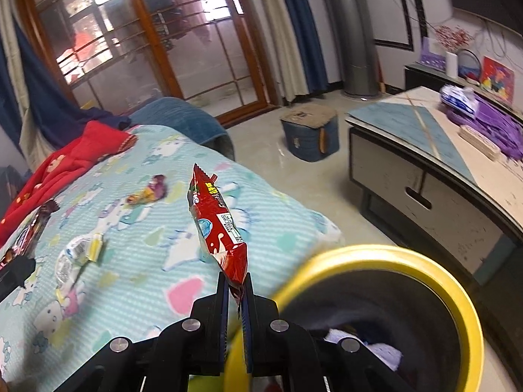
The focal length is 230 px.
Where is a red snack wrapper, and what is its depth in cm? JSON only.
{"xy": [215, 225], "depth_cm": 13.7}
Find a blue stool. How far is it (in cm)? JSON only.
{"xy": [311, 134], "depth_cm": 109.0}
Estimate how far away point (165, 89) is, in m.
1.588
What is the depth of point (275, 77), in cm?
173.6
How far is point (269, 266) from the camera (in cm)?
19.8
